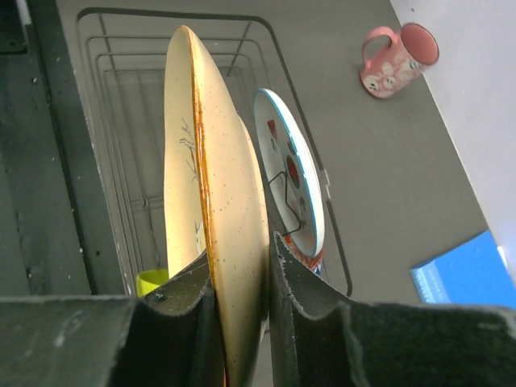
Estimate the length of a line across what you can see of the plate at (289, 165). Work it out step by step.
True size: about 18.5 cm
Edge pixels: (267, 89), (316, 259)
Size in the image = sqrt((316 - 267)^2 + (259 - 89)^2) = 177 px
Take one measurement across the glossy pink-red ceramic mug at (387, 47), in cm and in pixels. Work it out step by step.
True size: about 11.4 cm
Edge pixels: (373, 29), (411, 79)
Size in the image = sqrt((411 - 373)^2 + (79 - 29)^2) = 63 px
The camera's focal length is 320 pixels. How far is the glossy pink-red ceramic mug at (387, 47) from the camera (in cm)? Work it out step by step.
Distance from the camera = focal length * true size / size in the image = 320 * 11.4 / 63 = 57.9 cm
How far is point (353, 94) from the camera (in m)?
0.625
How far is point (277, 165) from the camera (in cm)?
43.5
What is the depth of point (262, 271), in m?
0.104
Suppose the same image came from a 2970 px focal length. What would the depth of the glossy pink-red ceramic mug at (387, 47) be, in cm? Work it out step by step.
Distance from the camera = focal length * true size / size in the image = 2970 * 11.4 / 63 = 537.4 cm
